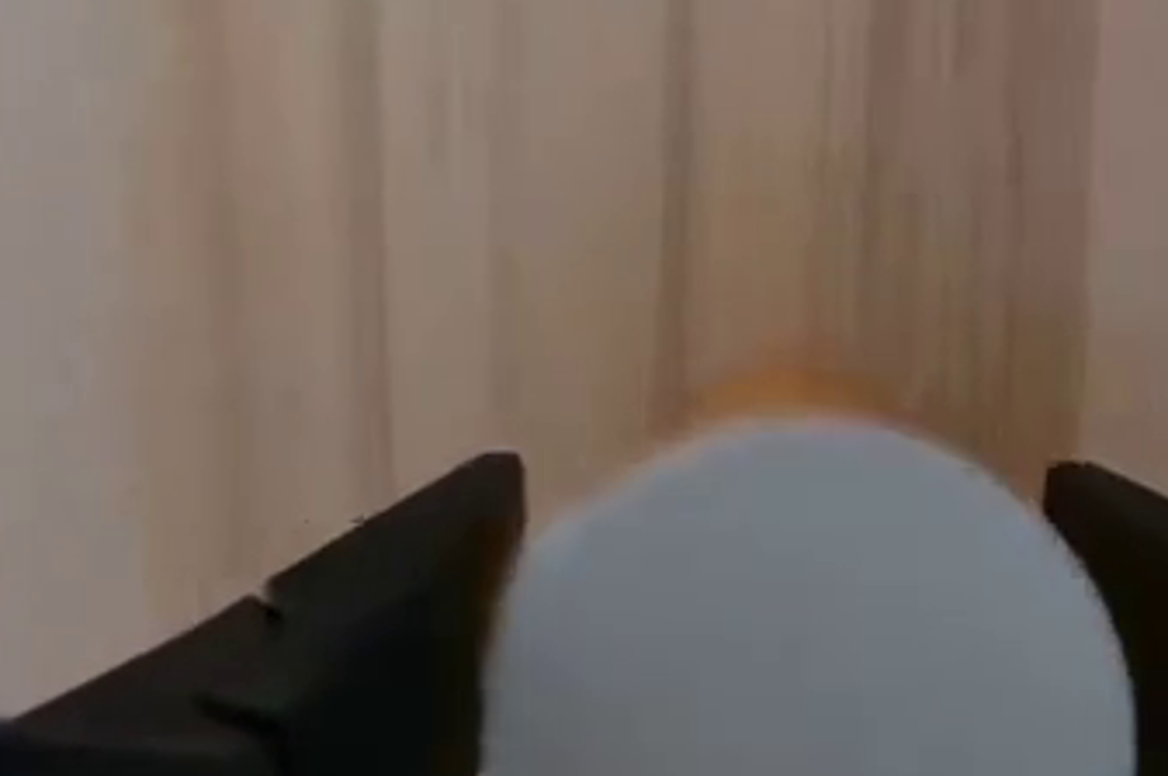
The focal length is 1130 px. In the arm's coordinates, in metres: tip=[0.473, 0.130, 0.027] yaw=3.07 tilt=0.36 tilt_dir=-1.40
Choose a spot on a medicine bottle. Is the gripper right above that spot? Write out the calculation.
Medicine bottle: at (798, 663)
Going straight down, the gripper lands at: (808, 522)
Error right in the picture ≈ -0.001 m
Error up in the picture ≈ -0.003 m
Picture right, in the arm's axes = (cos(yaw), sin(yaw)) = (cos(3.07), sin(3.07)) = (-0.997, 0.072)
Picture up, in the arm's axes = (-sin(yaw), cos(yaw)) = (-0.072, -0.997)
Move = error right × picture right + error up × picture up = -0.001 × (-0.997, 0.072) + (-0.003) × (-0.072, -0.997) = (0.001, 0.003) m
Goal = tip + move = (0.473, 0.130) + (0.001, 0.003) = (0.474, 0.133) m
Length of the move = √(0.001² + 0.003²) = 0.003 m
Lined up (within 0.02 m)? 0.003 < 0.02, so yes
